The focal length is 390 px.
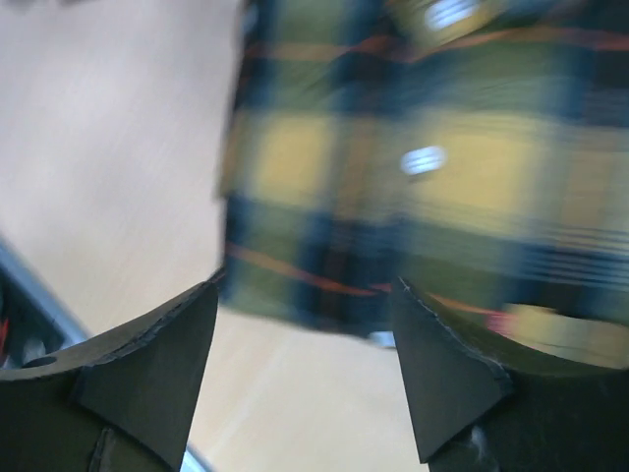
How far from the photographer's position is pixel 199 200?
318 millimetres

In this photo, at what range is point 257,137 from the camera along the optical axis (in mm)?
252

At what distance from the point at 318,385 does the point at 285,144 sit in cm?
17.4

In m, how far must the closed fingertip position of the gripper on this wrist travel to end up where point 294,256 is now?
0.094

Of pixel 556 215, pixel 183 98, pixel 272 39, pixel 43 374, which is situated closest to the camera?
pixel 43 374

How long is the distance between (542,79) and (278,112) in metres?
0.142

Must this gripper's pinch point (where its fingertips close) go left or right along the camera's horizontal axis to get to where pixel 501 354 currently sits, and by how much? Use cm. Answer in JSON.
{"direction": "right", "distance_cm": 4.3}

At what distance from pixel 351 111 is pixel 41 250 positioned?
34.2 cm

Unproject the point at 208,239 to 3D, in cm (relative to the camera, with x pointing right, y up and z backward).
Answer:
(-8.3, -0.4, -31.6)

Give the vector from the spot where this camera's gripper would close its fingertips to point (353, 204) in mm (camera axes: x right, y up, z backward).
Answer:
(28, 37, -77)

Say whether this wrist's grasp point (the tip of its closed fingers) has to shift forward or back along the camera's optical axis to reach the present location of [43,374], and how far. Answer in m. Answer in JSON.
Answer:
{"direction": "back", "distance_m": 0.084}

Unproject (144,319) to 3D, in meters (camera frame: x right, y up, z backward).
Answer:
(-0.045, -0.022, -0.105)

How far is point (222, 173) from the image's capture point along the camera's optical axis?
27.4cm

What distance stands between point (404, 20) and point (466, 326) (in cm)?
17.8

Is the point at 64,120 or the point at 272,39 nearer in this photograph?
the point at 272,39

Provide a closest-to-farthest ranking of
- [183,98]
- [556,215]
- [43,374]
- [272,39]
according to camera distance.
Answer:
[43,374] → [556,215] → [272,39] → [183,98]

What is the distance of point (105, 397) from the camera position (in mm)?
74

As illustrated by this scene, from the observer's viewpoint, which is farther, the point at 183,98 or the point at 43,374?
the point at 183,98

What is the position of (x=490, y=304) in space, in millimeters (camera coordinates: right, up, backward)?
(88, -34, -193)

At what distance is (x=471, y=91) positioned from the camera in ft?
0.639

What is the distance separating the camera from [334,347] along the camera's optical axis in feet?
0.926

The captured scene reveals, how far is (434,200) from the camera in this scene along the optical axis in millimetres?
203

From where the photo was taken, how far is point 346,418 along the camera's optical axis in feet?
0.919

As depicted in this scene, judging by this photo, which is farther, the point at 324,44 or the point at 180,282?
the point at 180,282

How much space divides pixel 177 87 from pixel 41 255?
0.219 meters

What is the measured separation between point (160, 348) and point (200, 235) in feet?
0.749

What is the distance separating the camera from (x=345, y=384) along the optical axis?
28.0 centimetres
